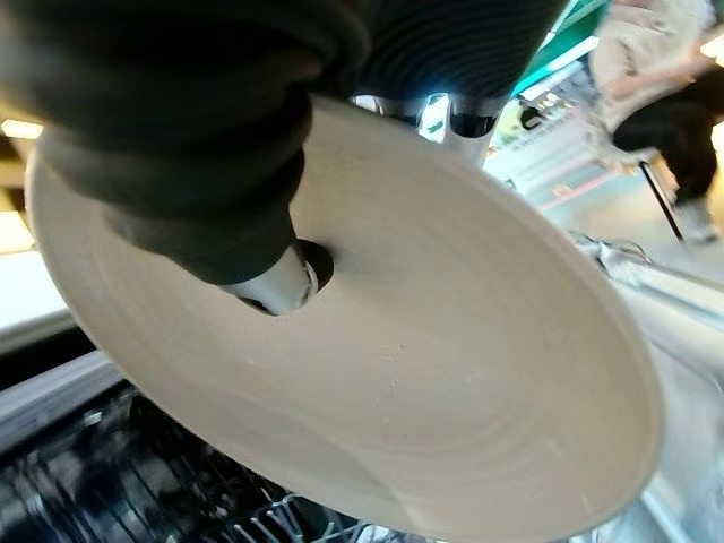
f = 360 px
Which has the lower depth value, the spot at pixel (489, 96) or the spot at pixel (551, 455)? the spot at pixel (489, 96)
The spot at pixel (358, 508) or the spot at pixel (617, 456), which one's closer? the spot at pixel (617, 456)
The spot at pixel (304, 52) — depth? ~1.9 inches
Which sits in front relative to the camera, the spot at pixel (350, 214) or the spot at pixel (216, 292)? the spot at pixel (350, 214)
